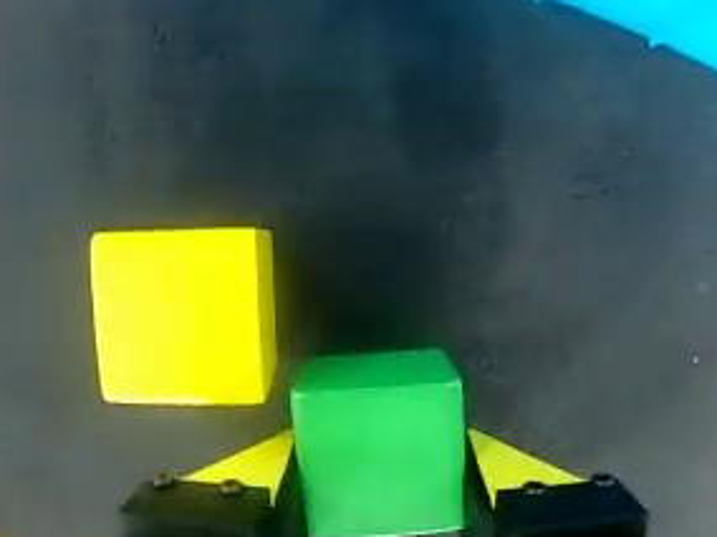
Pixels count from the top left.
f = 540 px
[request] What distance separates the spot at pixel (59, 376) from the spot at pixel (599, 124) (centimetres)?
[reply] 14.1 cm
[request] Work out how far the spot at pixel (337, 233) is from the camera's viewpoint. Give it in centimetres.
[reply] I'd say 11.2 cm.
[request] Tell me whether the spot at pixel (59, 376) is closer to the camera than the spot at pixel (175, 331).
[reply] no
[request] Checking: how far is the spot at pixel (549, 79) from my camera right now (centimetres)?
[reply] Its depth is about 11.2 cm.
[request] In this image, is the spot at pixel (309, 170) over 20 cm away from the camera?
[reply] no
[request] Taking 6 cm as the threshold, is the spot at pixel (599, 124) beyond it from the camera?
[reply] yes
